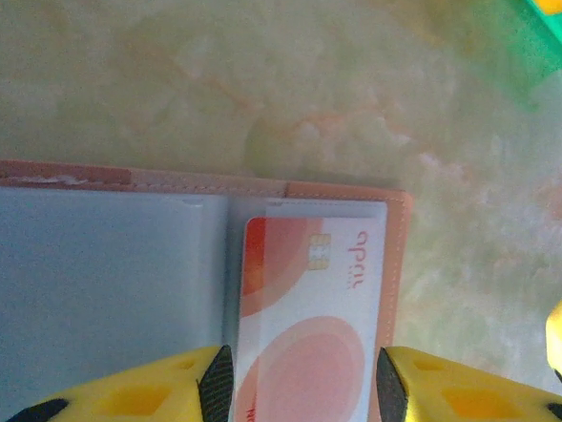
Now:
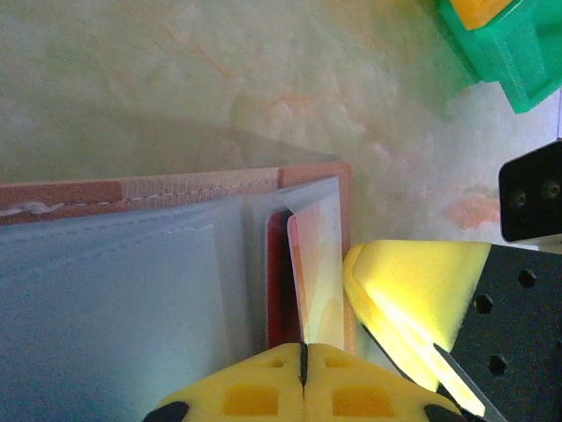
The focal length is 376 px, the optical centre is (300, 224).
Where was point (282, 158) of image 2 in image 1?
[303, 178]
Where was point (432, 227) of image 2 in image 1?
[493, 237]
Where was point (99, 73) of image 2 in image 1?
[109, 121]
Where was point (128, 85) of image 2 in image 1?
[137, 128]
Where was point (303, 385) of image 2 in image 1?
on the gripper
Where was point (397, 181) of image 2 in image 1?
[448, 192]
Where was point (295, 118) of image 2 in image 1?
[322, 138]
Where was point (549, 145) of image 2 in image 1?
out of view
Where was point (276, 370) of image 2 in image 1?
on the gripper
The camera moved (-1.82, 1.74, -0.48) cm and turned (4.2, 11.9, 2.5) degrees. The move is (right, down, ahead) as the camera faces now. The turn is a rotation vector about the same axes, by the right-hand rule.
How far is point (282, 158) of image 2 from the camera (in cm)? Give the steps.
Same point in image 1: (303, 178)
Lens distortion: small
With the camera's turn undone = (303, 178) rotated by (-4.2, -11.9, -2.5) degrees = (223, 207)
Parallax in x = 223 - 282 = -59 px
Pixels from centre = 223 - 300 = -77 px
Depth = (focal length * move right - pixels from centre * move ahead) / parallax = (376 * (-1.82) - (-77) * (-0.48)) / (-59) = (-684.32 - 36.96) / (-59) = -721.28 / (-59) = 12.2 cm
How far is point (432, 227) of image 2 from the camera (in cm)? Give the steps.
Same point in image 1: (493, 237)
Lens distortion: small
With the camera's turn undone = (493, 237) rotated by (-4.2, -11.9, -2.5) degrees = (404, 256)
Parallax in y = 256 - 227 = 29 px
Pixels from centre = 256 - 224 = 32 px
Depth = (focal length * move down - pixels from centre * move ahead) / parallax = (376 * 1.74 - 32 * (-0.48)) / 29 = (654.24 - (-15.36)) / 29 = 669.6 / 29 = 23.1 cm
